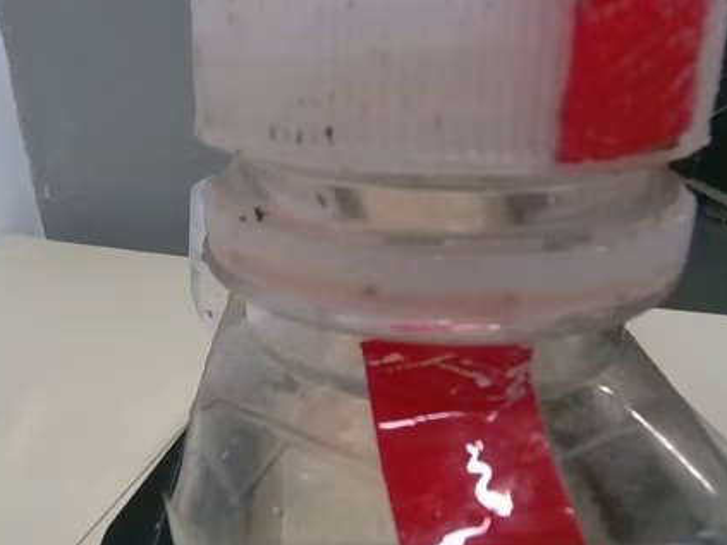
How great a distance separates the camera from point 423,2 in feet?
0.17

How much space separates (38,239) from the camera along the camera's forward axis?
0.73m

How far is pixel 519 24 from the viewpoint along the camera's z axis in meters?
0.05

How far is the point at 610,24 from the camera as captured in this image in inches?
2.08

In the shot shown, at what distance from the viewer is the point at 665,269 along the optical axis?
0.07 metres

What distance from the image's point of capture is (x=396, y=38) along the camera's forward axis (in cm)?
5.3

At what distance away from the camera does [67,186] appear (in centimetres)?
78.8
